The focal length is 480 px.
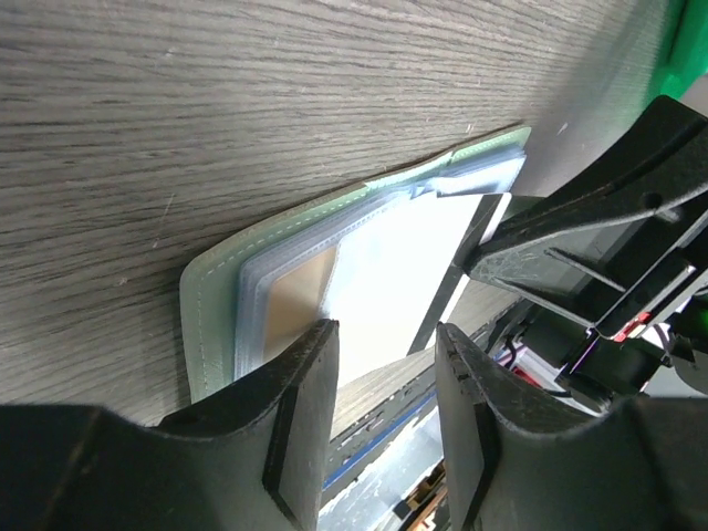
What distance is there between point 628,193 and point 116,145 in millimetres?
191

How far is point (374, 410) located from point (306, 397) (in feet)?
0.732

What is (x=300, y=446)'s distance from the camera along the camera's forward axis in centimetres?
9.2

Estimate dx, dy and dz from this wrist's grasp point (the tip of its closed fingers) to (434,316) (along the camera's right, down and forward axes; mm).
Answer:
(28, 5, 69)

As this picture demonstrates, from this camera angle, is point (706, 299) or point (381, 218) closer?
point (381, 218)

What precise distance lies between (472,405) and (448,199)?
97mm

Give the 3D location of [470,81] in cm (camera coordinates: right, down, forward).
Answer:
(3.6, -5.6, 14.4)

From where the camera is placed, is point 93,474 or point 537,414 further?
point 537,414

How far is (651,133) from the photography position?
20.0 centimetres

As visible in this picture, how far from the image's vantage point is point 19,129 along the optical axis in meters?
0.067

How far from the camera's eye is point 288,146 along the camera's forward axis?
10.6 centimetres

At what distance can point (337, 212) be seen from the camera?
12.9 centimetres

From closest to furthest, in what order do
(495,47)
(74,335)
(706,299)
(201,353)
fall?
(74,335)
(201,353)
(495,47)
(706,299)

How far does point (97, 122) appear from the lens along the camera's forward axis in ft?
0.243

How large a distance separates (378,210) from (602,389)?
1.387 ft

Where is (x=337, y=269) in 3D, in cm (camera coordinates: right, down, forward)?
(-0.4, 0.1, 13.8)

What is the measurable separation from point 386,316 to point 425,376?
19.3 cm

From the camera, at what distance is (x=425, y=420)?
0.463m

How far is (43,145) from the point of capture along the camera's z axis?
7.1 centimetres

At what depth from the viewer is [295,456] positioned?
89 mm

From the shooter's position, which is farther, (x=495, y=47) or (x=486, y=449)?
(x=495, y=47)

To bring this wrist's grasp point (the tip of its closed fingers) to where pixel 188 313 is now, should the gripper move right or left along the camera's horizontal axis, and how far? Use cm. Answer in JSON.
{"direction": "left", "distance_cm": 4.6}

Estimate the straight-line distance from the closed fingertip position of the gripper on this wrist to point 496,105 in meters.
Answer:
0.089

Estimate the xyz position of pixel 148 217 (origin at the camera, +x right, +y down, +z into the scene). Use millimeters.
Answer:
(-38, -9, 91)

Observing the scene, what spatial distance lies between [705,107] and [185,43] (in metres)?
0.230

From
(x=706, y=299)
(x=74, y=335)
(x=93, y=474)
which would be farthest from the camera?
(x=706, y=299)

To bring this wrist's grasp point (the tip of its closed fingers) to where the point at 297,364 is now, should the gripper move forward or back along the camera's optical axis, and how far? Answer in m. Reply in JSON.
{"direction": "back", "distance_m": 0.046}
